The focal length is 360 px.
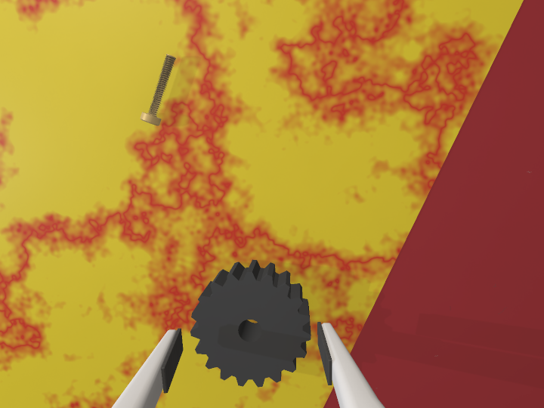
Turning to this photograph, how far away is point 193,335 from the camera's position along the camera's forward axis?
174 mm

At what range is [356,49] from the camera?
172 millimetres

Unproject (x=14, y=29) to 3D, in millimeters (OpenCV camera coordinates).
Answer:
(-131, -89, 182)

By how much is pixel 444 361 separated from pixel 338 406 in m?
0.06

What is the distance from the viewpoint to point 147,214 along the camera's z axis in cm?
19.0

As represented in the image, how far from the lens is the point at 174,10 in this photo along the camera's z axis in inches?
6.92

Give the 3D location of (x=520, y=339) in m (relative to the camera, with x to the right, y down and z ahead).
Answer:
(0.128, 0.070, 0.185)

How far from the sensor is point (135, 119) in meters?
0.18

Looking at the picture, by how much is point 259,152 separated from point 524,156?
0.13 metres

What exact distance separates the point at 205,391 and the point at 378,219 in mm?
134

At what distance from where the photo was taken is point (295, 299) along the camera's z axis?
6.64 inches

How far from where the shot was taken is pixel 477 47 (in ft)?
0.55

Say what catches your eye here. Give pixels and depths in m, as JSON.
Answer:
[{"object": "gear", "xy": [247, 338], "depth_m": 0.176}, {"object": "bolt", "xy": [159, 92], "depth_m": 0.175}]

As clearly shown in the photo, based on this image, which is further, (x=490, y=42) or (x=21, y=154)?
(x=21, y=154)

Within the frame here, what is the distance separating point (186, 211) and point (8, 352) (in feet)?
0.44

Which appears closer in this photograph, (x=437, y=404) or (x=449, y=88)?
(x=449, y=88)

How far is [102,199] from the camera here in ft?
0.62
